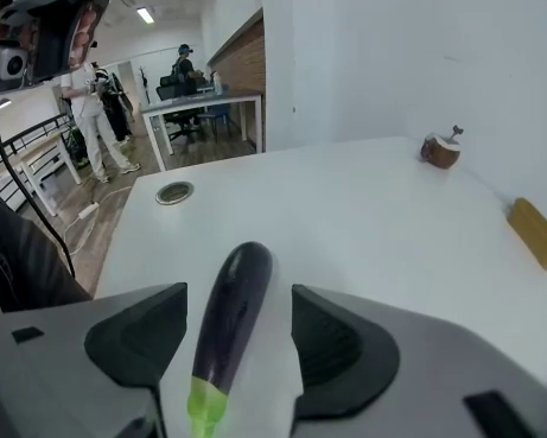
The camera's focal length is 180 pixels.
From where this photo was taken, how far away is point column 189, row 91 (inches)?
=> Its depth is about 103.2 inches.
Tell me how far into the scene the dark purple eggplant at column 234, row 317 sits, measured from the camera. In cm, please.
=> The camera is 11.9 centimetres from the dark purple eggplant at column 234, row 317.
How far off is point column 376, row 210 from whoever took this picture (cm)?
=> It's about 27.2 centimetres away.
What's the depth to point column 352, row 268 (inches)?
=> The camera is 7.8 inches from point column 352, row 268.
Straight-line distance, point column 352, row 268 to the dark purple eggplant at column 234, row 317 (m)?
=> The distance is about 0.141 metres.
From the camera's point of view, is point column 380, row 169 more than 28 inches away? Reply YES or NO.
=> NO.
